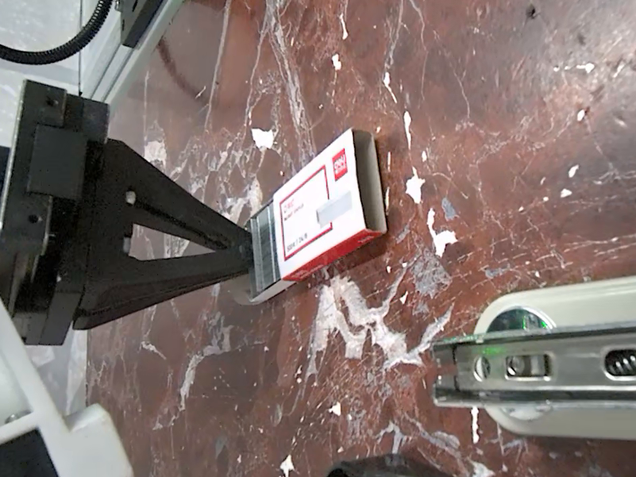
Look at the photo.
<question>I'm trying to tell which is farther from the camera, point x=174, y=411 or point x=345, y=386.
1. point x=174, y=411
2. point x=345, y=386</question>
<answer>1. point x=174, y=411</answer>
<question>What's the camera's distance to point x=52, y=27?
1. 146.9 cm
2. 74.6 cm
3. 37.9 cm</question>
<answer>2. 74.6 cm</answer>
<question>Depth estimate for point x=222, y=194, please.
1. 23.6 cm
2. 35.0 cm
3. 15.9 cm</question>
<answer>2. 35.0 cm</answer>
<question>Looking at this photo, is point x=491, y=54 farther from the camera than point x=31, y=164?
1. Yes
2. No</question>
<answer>2. No</answer>
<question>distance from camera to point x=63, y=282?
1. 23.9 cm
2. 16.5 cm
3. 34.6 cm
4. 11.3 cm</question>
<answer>1. 23.9 cm</answer>
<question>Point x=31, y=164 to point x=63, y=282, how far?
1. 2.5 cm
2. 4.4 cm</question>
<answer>2. 4.4 cm</answer>
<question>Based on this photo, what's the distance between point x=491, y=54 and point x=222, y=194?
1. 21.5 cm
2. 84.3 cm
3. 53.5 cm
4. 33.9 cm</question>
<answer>1. 21.5 cm</answer>
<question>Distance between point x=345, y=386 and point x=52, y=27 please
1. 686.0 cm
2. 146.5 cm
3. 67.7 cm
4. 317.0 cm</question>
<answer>3. 67.7 cm</answer>
